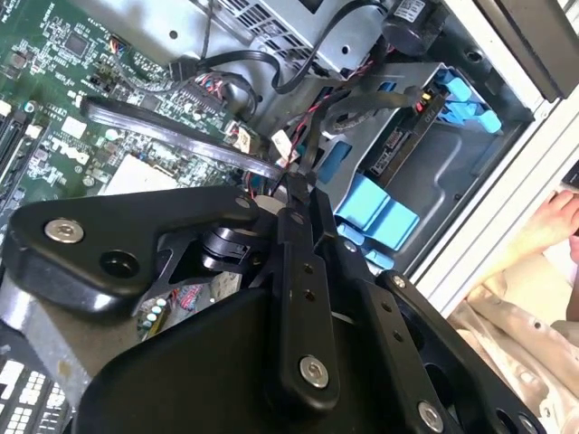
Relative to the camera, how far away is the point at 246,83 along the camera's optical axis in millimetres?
284

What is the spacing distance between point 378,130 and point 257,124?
0.463 ft

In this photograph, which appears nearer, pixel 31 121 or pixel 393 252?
pixel 393 252

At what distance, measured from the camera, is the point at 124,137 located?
10.85 inches

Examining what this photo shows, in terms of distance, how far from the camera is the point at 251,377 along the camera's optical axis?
6.6 cm

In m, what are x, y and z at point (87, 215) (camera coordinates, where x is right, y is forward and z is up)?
(-0.042, 0.075, 0.000)

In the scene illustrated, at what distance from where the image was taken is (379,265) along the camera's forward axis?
0.22 meters

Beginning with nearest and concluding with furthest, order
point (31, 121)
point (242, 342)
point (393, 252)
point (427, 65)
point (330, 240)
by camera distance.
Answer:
point (242, 342)
point (330, 240)
point (427, 65)
point (393, 252)
point (31, 121)

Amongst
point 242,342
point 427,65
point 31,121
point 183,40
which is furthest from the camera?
point 183,40

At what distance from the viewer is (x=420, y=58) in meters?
0.22

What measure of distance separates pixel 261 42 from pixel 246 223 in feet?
0.76

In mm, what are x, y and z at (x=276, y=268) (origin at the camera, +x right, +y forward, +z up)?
(-3, 92, -14)

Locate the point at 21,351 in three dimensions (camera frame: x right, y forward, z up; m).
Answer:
(-0.053, 0.071, -0.027)

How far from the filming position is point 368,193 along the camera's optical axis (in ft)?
0.67

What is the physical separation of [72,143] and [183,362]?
0.860ft

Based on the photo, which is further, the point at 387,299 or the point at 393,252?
the point at 393,252

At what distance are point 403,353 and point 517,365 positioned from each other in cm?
70.7

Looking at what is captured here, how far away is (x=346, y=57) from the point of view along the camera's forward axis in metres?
0.23

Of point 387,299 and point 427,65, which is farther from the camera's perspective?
point 427,65

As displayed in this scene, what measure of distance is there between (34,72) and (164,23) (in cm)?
9.6

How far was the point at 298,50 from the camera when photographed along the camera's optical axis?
0.789ft

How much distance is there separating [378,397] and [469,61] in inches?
7.73

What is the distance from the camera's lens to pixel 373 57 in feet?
0.78
